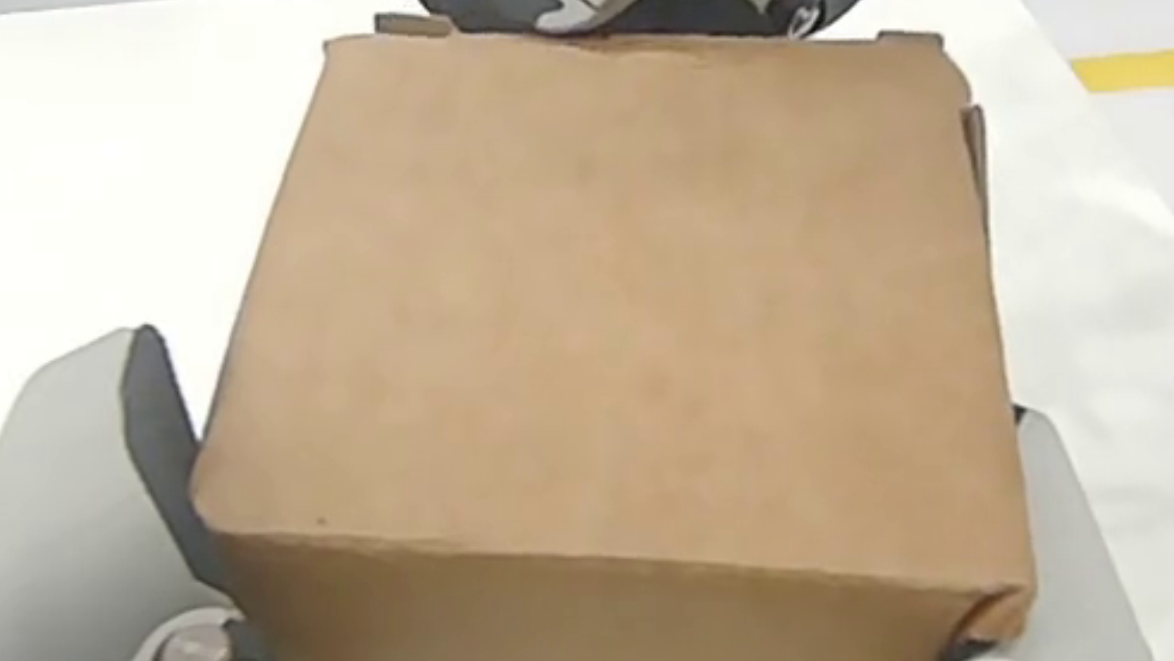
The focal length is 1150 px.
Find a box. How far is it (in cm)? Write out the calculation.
Location: (616, 487)
Edge pixels: (201, 462), (1020, 475)
Size in the image = √((1020 - 201)² + (475 - 462)²) = 819 px
Actual size ≈ 7.1 cm
Depth = focal length · actual size / size in the image = 1150 · 7.1 / 819 = 10.0 cm
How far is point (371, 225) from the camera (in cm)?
11.7
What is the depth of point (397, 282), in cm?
11.2
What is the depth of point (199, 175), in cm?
52.3
